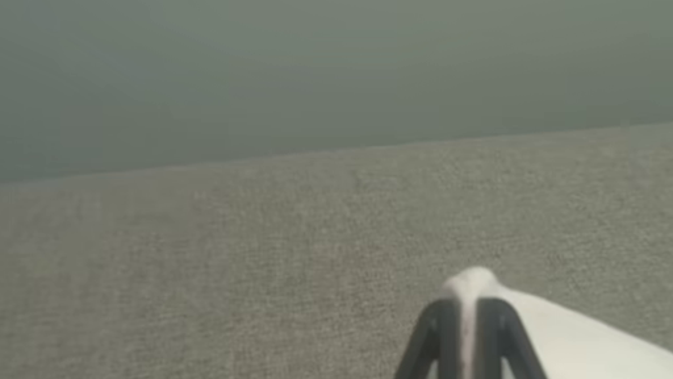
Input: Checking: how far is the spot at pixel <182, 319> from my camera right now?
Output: 0.166 m
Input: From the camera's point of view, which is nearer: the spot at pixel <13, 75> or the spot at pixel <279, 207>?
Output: The spot at pixel <279, 207>
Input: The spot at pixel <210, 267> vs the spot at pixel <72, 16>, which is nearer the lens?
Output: The spot at pixel <210, 267>
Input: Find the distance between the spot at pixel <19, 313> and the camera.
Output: 0.170 m
